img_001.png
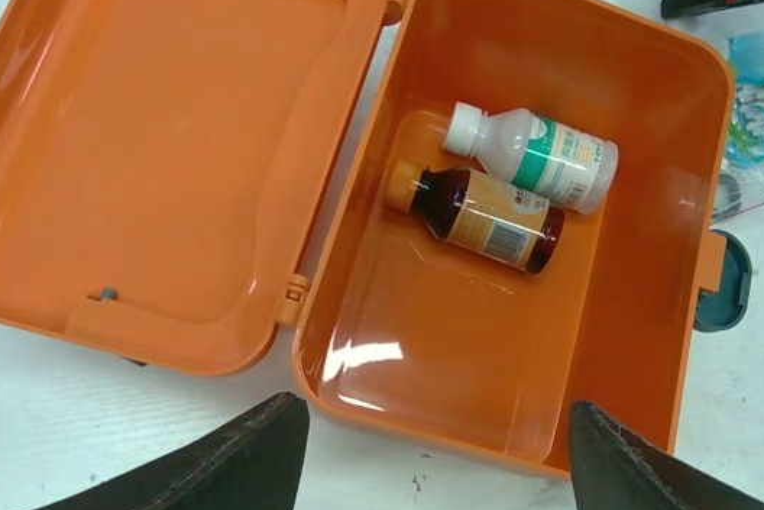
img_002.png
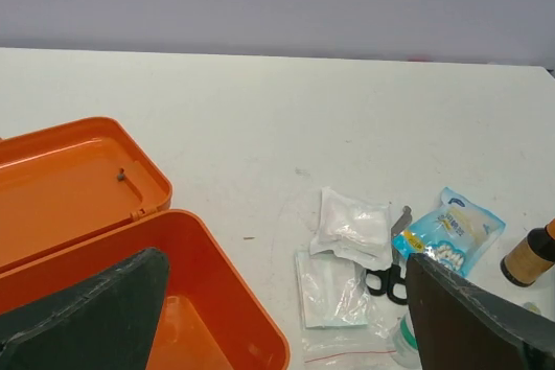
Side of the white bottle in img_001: right.
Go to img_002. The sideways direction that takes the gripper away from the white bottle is left.
